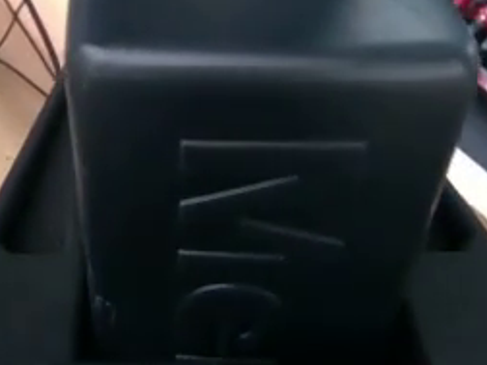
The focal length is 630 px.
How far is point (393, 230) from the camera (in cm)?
6.5
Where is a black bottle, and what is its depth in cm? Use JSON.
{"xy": [273, 53], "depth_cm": 5.6}
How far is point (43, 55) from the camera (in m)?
0.58
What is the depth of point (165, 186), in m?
0.06
